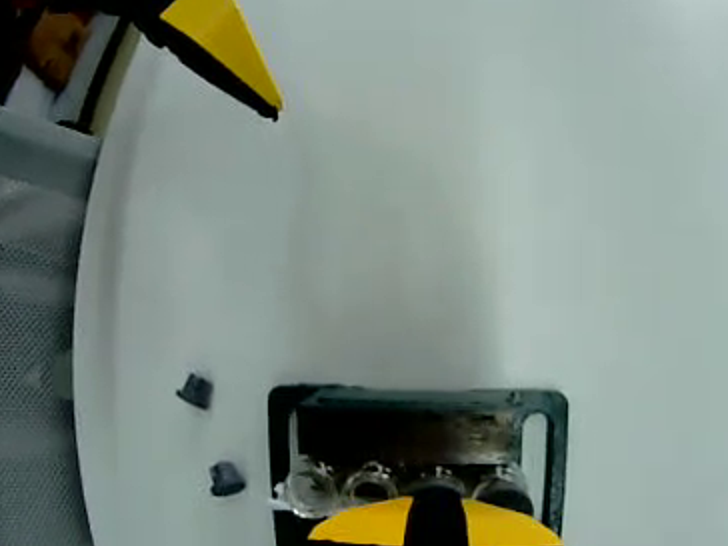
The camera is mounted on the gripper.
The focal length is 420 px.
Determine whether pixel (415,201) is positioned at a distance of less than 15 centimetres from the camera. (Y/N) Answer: N
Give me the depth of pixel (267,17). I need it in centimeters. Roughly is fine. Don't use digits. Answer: Twenty-five centimetres
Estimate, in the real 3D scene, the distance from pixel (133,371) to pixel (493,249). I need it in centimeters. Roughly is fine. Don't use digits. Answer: Twenty-one centimetres
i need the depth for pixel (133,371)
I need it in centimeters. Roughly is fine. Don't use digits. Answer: Twenty-two centimetres
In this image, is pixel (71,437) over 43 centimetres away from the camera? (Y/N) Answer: N
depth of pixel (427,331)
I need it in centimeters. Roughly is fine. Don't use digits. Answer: Nineteen centimetres
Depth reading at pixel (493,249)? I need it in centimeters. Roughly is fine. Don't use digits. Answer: Nineteen centimetres
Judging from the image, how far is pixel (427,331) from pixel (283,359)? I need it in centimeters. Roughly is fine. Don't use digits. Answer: Seven centimetres
